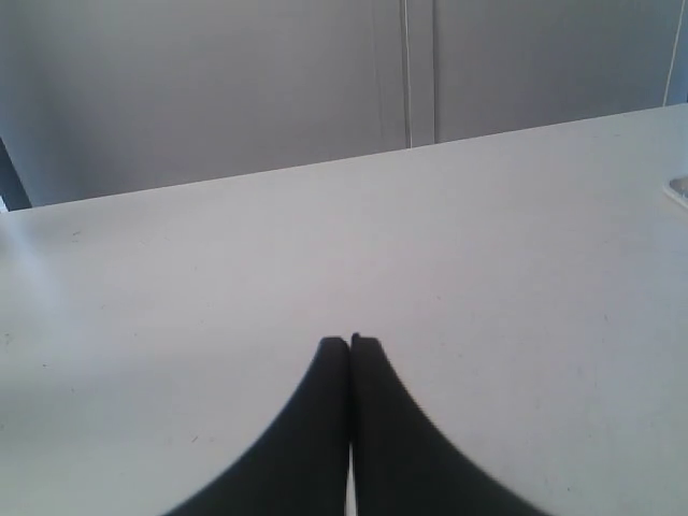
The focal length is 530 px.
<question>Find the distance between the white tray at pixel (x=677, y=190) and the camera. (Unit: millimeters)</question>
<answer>529</answer>
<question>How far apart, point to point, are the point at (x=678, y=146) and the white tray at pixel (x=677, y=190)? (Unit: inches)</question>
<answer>5.9</answer>
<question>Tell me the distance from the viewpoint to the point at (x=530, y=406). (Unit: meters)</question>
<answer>0.320</answer>
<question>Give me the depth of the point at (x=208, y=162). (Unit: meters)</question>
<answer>1.028</answer>
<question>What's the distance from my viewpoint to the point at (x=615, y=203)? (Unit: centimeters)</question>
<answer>53.8</answer>
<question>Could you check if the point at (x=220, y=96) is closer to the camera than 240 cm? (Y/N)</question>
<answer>Y.</answer>
